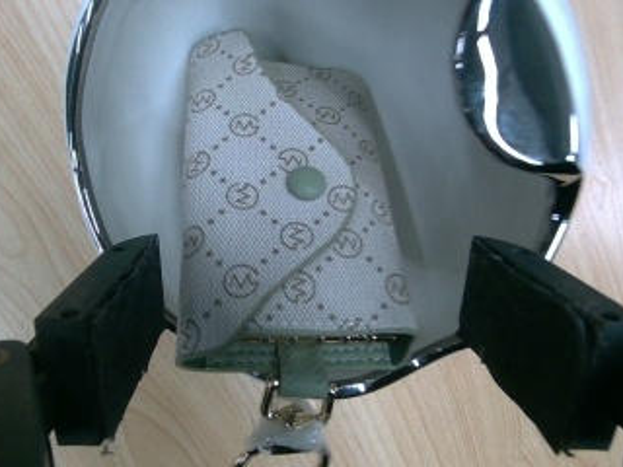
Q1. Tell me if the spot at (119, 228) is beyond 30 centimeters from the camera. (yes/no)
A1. no

